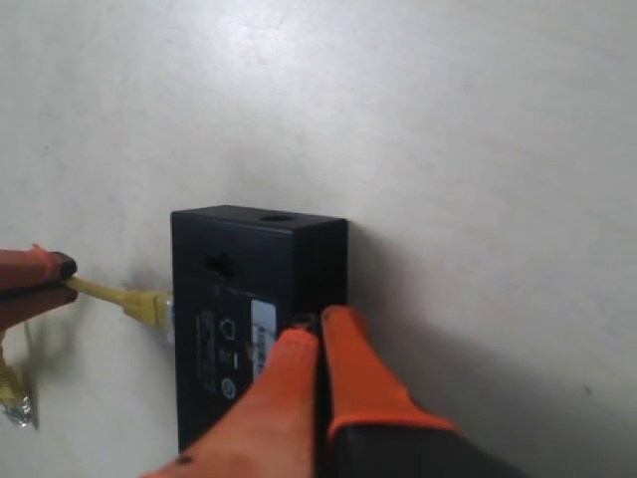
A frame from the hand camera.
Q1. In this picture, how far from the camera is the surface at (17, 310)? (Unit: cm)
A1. 18.4

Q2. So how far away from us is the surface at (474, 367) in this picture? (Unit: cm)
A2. 11.5

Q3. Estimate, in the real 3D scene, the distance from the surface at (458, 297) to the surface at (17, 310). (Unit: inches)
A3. 6.3

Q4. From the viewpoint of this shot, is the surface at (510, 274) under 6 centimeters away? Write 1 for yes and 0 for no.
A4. 0

